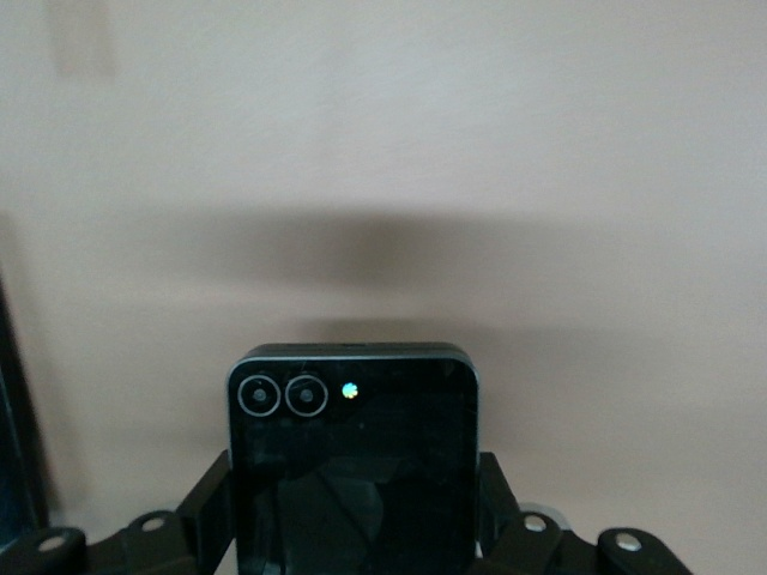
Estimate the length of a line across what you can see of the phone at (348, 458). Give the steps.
True size ≈ 7.0 cm
Opposite edges: (230, 458), (477, 458)
Apparent size = 477 - 230 = 247 px
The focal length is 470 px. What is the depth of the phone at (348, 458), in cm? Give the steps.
Depth = focal length · true size / apparent size = 470 · 7.0 / 247 = 13.3 cm
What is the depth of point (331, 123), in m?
0.178
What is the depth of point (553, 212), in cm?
18.8
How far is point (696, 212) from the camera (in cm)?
18.8
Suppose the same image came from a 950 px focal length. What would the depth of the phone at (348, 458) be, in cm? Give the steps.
Depth = focal length · true size / apparent size = 950 · 7.0 / 247 = 26.9 cm
